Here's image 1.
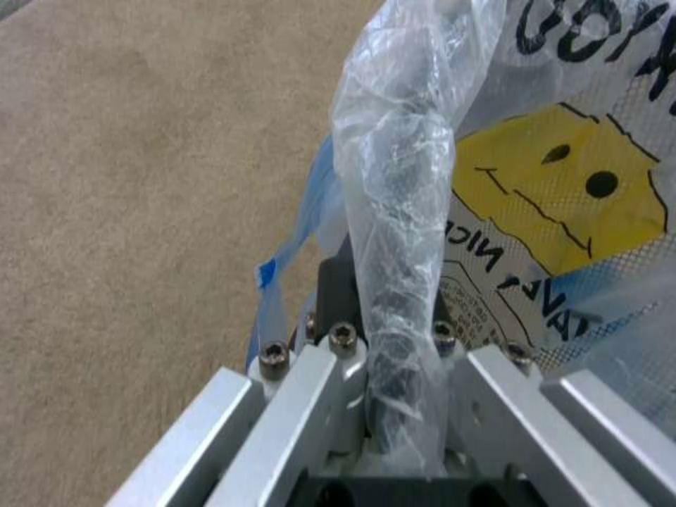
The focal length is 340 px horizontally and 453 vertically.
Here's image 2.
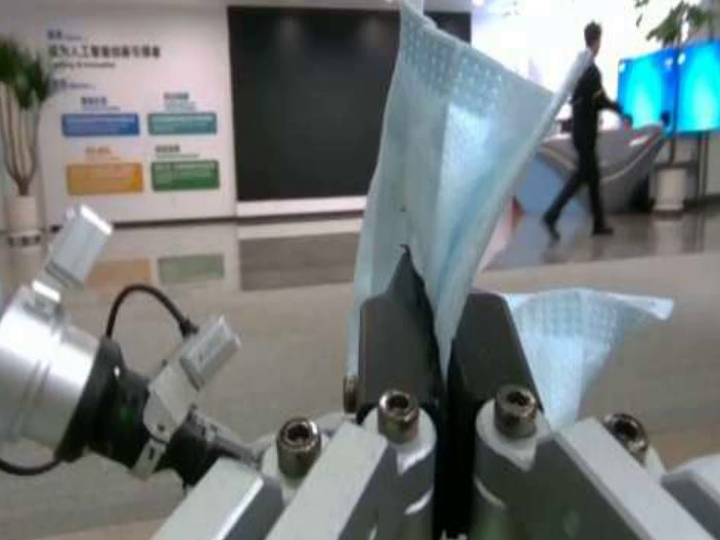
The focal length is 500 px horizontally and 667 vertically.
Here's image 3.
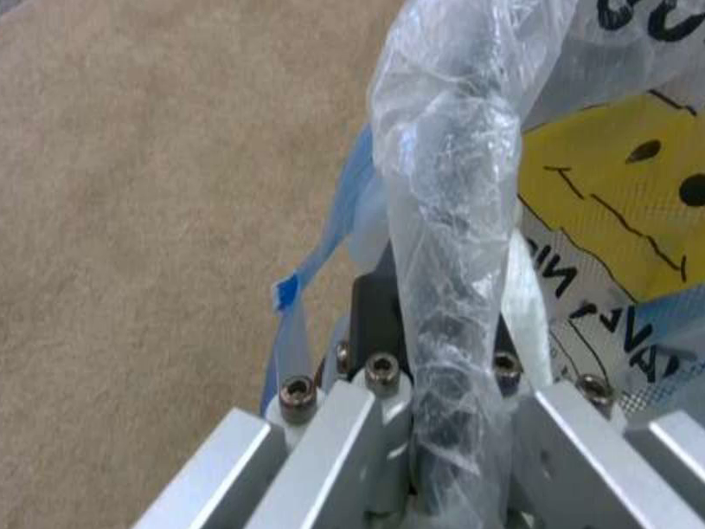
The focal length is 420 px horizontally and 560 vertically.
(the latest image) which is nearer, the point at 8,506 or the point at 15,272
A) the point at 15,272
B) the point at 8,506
B) the point at 8,506
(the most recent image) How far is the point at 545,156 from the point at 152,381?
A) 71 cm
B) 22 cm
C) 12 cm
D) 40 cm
D) 40 cm
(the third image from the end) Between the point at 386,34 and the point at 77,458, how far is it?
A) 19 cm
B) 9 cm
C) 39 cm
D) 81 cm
C) 39 cm
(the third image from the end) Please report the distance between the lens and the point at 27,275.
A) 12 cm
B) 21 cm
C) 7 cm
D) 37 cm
D) 37 cm
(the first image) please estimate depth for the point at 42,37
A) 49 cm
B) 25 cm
A) 49 cm
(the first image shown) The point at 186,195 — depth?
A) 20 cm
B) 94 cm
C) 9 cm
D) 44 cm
D) 44 cm
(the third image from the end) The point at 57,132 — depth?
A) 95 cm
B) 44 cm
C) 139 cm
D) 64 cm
B) 44 cm
